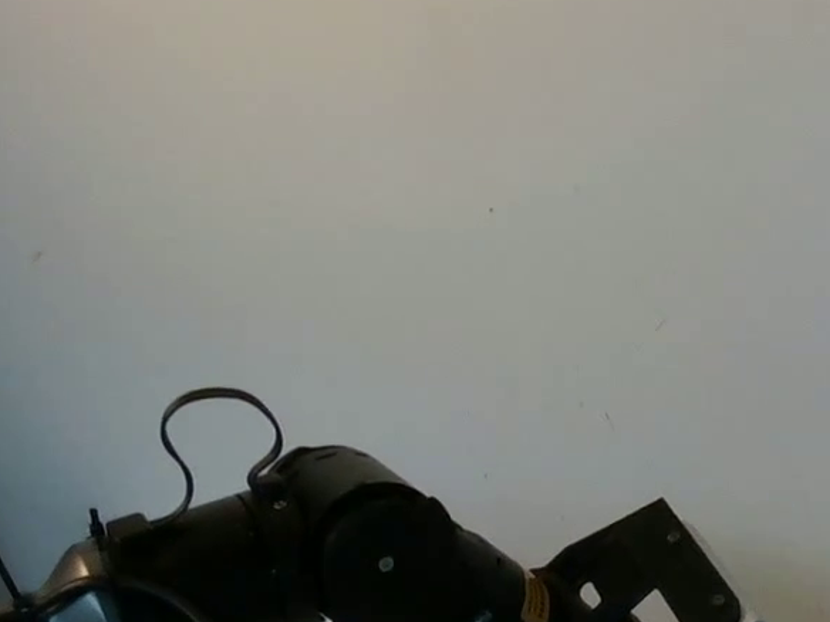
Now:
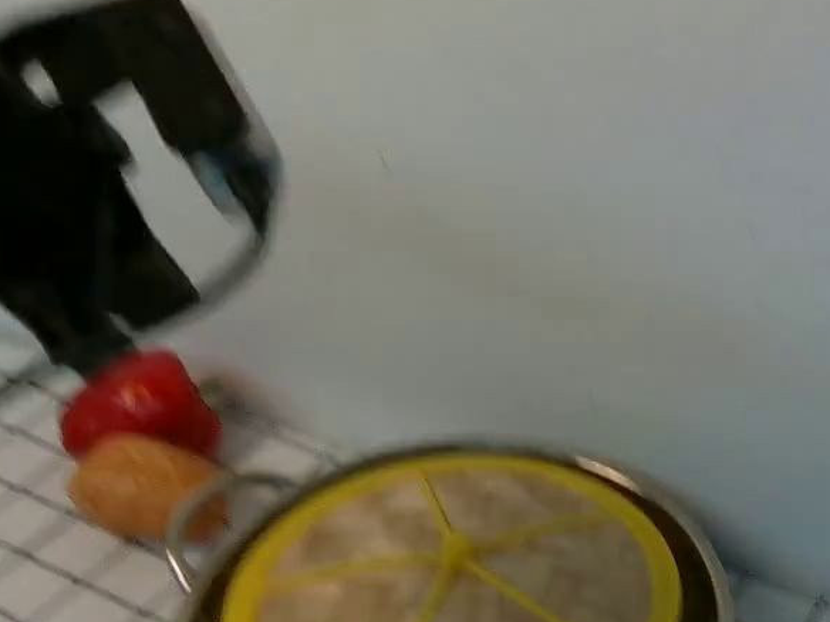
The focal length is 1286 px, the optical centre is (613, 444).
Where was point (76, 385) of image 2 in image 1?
out of view
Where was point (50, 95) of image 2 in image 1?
moved
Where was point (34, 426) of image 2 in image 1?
out of view
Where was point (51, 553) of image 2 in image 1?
out of view
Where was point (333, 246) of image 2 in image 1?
[578, 516]
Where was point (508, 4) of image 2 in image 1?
[736, 307]
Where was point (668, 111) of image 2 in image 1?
out of view
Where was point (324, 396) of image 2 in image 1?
out of view
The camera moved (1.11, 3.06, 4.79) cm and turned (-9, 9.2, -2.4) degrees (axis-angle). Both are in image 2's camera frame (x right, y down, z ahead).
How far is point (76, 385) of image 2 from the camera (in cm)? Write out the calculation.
Same point in image 1: out of view, so can't triangulate
Estimated depth ≈ 90.9 cm
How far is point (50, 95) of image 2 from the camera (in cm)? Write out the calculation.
Same point in image 1: it moved, so can't triangulate
Estimated depth ≈ 43.6 cm
